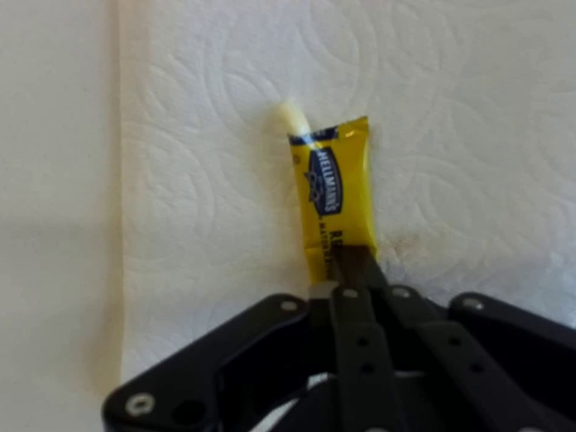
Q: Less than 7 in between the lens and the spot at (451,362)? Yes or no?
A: Yes.
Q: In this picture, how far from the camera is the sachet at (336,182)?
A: 154 mm.
